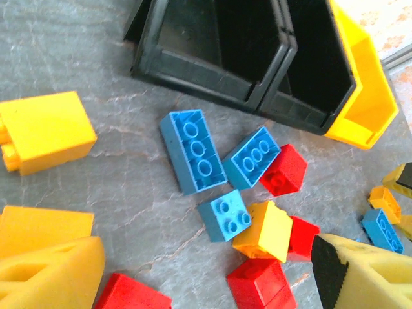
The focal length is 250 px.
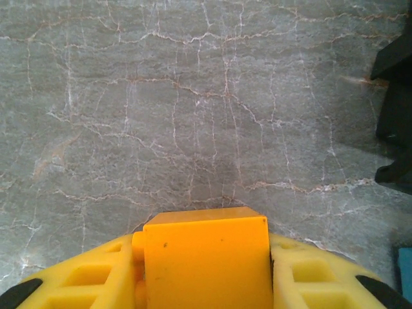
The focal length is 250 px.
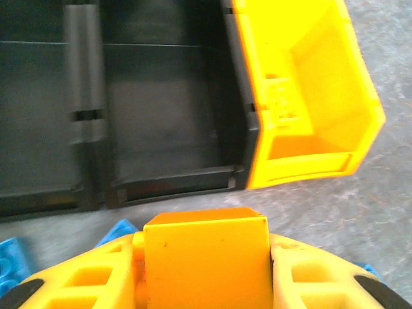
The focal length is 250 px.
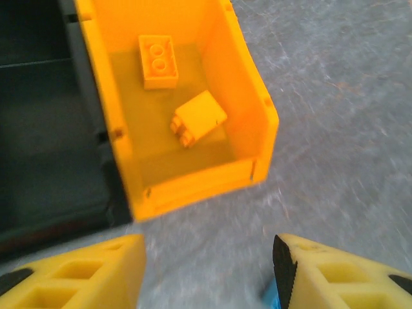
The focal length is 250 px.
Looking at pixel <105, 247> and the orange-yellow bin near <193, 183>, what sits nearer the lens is pixel <105, 247>.
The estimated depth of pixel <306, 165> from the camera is 28.5 cm.
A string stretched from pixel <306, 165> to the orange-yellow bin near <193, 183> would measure 14.8 cm.
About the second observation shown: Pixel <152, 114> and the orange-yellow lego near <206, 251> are 6.7 cm apart.
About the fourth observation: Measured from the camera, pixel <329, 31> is 35.1 cm away.
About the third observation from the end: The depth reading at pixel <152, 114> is 11.8 cm.
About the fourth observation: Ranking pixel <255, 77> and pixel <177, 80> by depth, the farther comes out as pixel <177, 80>.
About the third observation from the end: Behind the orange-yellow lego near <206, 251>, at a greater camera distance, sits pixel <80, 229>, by 3.1 cm.
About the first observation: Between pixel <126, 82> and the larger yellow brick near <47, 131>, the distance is 8.9 cm.
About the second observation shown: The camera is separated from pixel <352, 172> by 11.7 cm.
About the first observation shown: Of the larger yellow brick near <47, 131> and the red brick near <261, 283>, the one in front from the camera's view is the larger yellow brick.
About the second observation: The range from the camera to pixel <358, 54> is 12.4 cm.
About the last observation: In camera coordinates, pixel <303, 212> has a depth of 26.9 cm.
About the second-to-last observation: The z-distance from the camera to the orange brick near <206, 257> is 7.9 cm.
